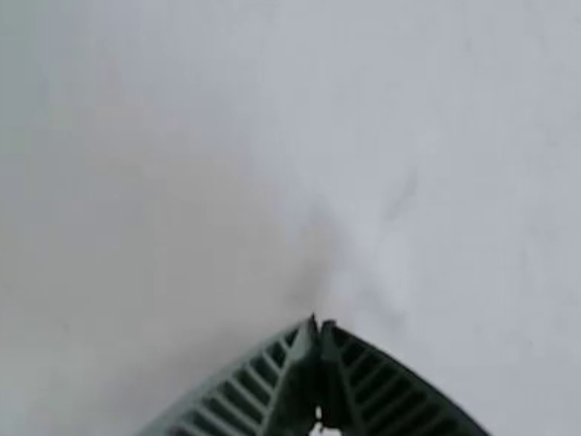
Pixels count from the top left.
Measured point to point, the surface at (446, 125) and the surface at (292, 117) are 0.032 m apart.
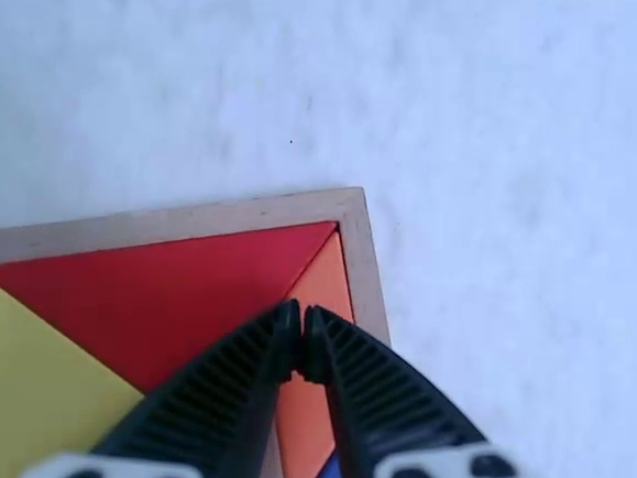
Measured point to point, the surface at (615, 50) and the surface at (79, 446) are 0.207 m apart.
